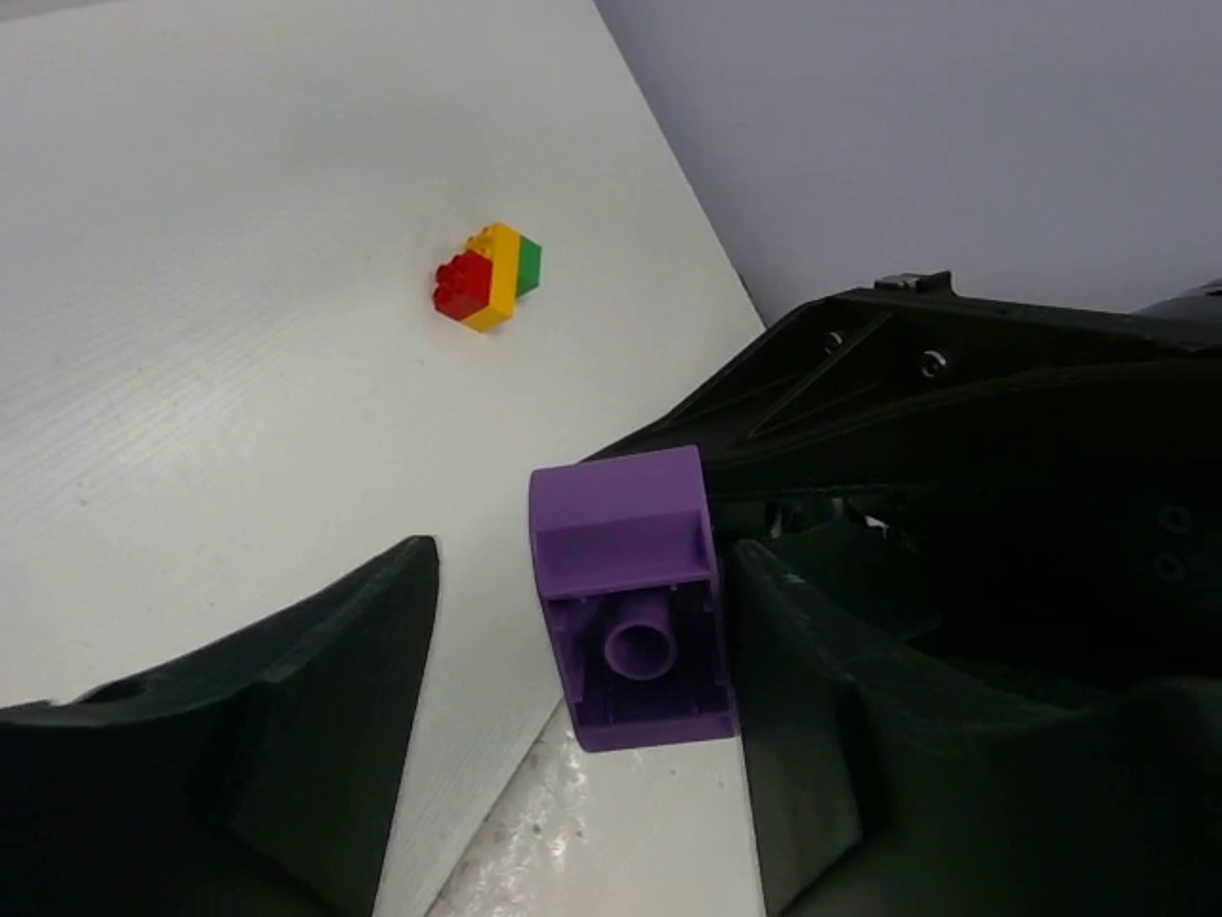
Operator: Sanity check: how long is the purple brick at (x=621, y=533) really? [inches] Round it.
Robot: 2 in.
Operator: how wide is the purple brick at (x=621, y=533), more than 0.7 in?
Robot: Yes.
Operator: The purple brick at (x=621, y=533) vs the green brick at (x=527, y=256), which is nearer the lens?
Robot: The purple brick.
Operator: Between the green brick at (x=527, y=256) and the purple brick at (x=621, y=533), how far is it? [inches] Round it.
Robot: 16 in.
